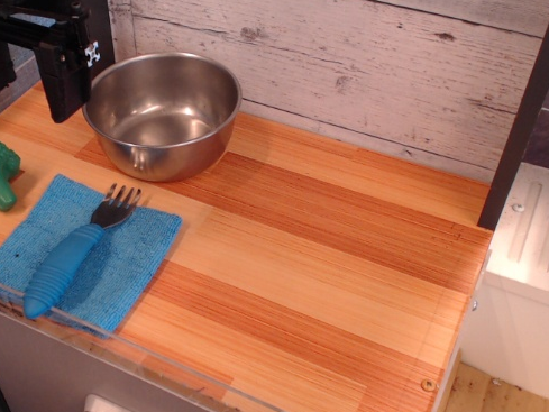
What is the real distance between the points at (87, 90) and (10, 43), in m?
0.046
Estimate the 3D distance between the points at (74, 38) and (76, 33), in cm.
0.5
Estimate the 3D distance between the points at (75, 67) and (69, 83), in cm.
1.6
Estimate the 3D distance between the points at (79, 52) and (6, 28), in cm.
4.8
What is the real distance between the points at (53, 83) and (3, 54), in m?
0.065
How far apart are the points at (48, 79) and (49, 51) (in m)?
0.019
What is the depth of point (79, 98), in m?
0.379
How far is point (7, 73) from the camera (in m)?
0.404
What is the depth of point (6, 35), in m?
0.361
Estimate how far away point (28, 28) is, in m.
0.356
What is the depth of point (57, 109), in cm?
36.6
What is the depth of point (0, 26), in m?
0.359
